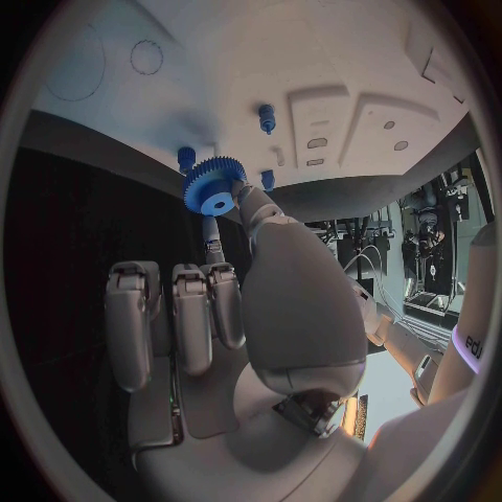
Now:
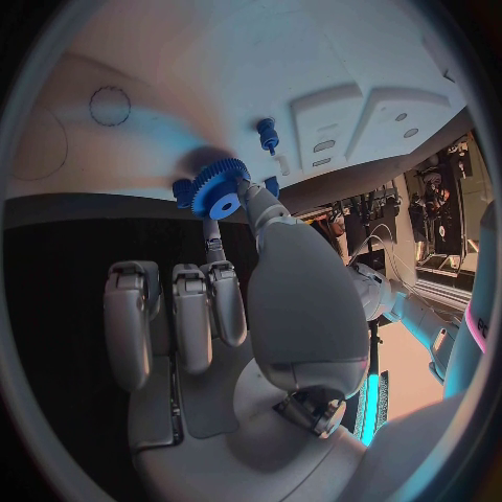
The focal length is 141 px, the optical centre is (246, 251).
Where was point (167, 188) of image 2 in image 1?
[173, 153]
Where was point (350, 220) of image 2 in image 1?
[343, 245]
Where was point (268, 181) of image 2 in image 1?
[264, 173]
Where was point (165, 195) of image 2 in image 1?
[170, 160]
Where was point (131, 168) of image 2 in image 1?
[146, 121]
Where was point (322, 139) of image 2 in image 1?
[315, 135]
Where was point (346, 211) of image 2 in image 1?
[339, 236]
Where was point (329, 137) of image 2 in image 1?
[322, 134]
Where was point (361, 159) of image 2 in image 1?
[353, 170]
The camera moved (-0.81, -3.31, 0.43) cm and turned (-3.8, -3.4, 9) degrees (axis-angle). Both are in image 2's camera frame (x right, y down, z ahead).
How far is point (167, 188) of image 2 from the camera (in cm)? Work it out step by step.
Same point in image 1: (173, 153)
Lens distortion: too large to triangulate
Estimated depth ≈ 13.9 cm
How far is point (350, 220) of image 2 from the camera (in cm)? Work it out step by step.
Same point in image 1: (343, 245)
Lens distortion: too large to triangulate
Estimated depth ≈ 106.5 cm
